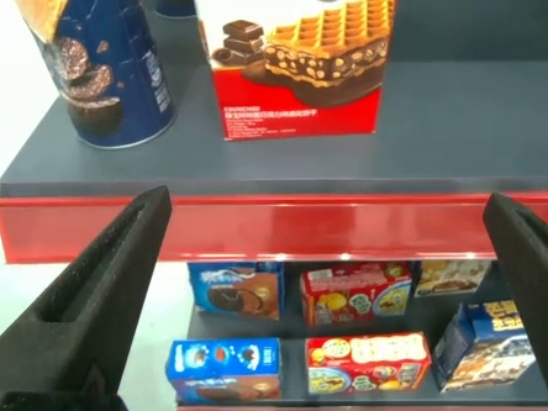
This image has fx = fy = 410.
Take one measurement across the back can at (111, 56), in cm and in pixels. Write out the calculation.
Actual size ≈ 5.7 cm
Edges: (56, 82), (151, 38)
Apparent size = √((151 − 56)² + (82 − 38)²) = 105 px
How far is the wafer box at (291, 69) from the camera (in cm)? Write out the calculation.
Actual size ≈ 8.9 cm
Edges: (212, 69), (384, 69)
Apparent size = 384 − 212 = 172 px
Distance = focal length × actual size ÷ apparent size = 410 × 8.9 ÷ 172 = 21.2 cm
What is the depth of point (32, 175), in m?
0.223
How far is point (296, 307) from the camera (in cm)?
55.9
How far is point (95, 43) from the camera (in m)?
0.196
